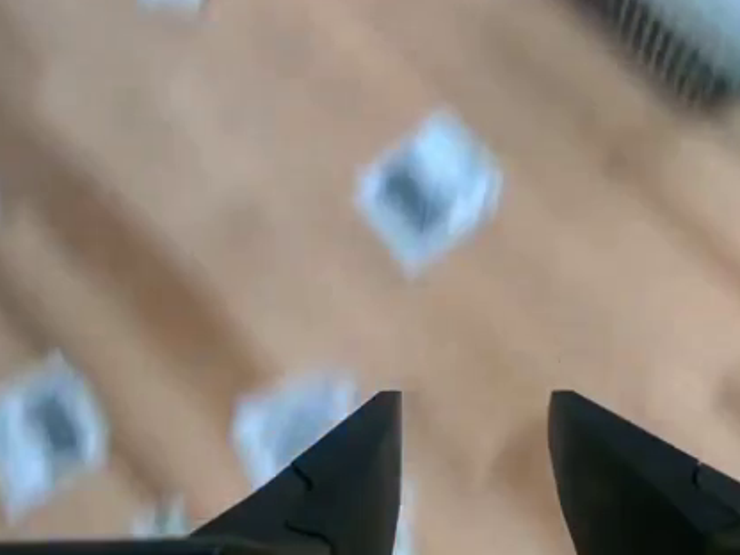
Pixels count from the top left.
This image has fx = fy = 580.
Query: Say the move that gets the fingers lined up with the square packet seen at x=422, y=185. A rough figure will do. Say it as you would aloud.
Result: fourteen millimetres to the left and seventeen millimetres up
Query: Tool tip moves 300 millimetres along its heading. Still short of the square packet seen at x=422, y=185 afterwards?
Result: no
